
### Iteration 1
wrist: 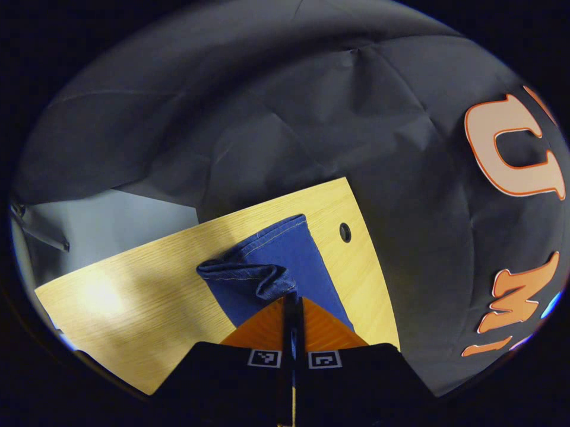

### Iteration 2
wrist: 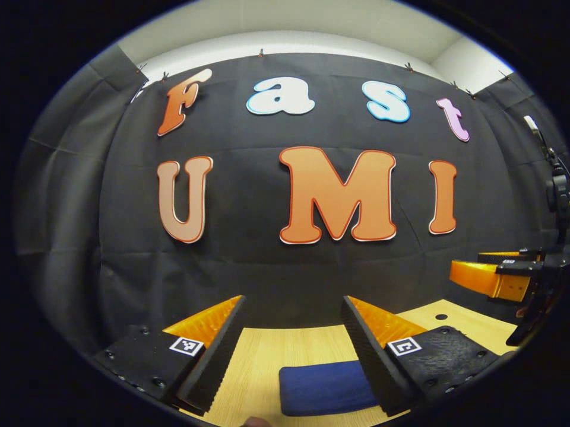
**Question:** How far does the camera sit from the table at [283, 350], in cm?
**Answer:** Approximately 49 cm.

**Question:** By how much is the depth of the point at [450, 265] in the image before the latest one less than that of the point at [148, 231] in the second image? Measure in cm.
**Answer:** 22 cm.

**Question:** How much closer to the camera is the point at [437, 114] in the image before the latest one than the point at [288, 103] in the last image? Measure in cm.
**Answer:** 28 cm.

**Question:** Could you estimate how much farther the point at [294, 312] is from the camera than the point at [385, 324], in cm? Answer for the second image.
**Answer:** Approximately 53 cm.

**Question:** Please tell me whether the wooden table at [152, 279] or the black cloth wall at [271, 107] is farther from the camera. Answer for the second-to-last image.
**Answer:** The black cloth wall.

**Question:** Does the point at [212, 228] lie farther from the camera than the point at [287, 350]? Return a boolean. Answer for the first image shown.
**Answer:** True

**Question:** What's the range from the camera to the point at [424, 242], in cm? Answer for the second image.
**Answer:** Approximately 53 cm.

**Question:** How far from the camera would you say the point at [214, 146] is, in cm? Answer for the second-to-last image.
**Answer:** Approximately 63 cm.

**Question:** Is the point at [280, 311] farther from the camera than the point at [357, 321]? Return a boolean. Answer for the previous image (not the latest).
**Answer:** False

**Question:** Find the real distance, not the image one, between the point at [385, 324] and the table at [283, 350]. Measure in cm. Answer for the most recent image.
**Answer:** Approximately 61 cm.

